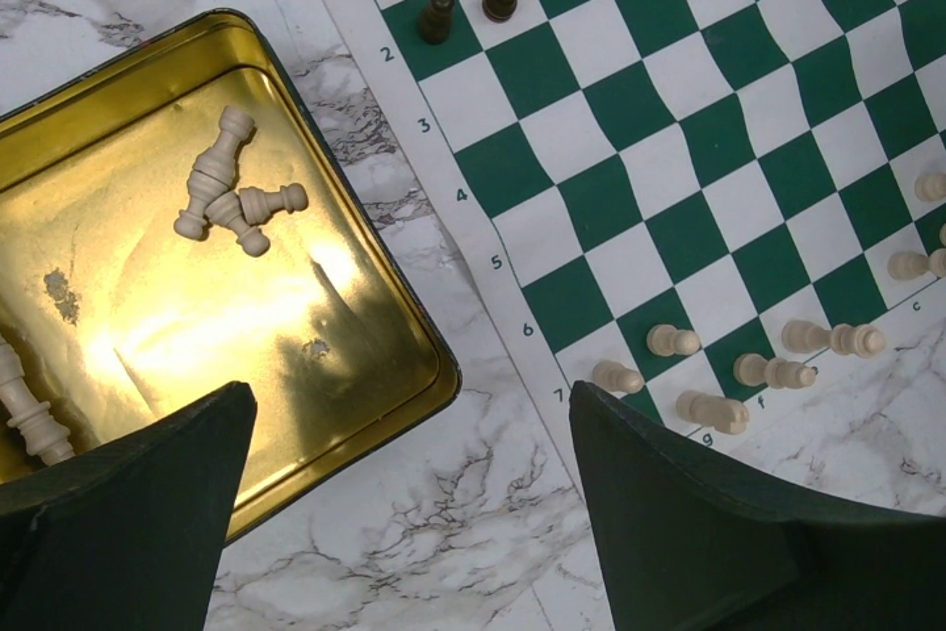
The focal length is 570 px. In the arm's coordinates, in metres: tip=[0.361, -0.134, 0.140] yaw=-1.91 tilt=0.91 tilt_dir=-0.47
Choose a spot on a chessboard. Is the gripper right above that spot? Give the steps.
Chessboard: at (670, 150)
Spot straight below the gripper: (378, 371)
Gap right in the picture ≈ 0.148 m
Gap up in the picture ≈ 0.110 m
Picture right, in the arm's axes = (cos(yaw), sin(yaw)) = (cos(-1.91), sin(-1.91)) = (-0.333, -0.943)
Picture up, in the arm's axes = (-sin(yaw), cos(yaw)) = (0.943, -0.333)
Move = gap right × picture right + gap up × picture up = 0.148 × (-0.333, -0.943) + 0.110 × (0.943, -0.333) = (0.054, -0.176) m
Target = tip + move = (0.361, -0.134) + (0.054, -0.176) = (0.415, -0.310) m
Distance to move = √(0.054² + (-0.176)²) = 0.184 m
Lined up (within 0.02 m)? 0.184 ≥ 0.02, so no
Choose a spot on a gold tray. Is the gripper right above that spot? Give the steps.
Gold tray: at (139, 314)
Spot straight below the gripper: (378, 371)
Gap right in the picture ≈ -0.105 m
Gap up in the picture ≈ 0.026 m
Picture right, in the arm's axes = (cos(yaw), sin(yaw)) = (cos(-1.91), sin(-1.91)) = (-0.333, -0.943)
Picture up, in the arm's axes = (-sin(yaw), cos(yaw)) = (0.943, -0.333)
Move = gap right × picture right + gap up × picture up = -0.105 × (-0.333, -0.943) + 0.026 × (0.943, -0.333) = (0.059, 0.090) m
Target = tip + move = (0.361, -0.134) + (0.059, 0.090) = (0.420, -0.044) m
Distance to move = √(0.059² + 0.090²) = 0.108 m
Lined up (within 0.02 m)? 0.108 ≥ 0.02, so no
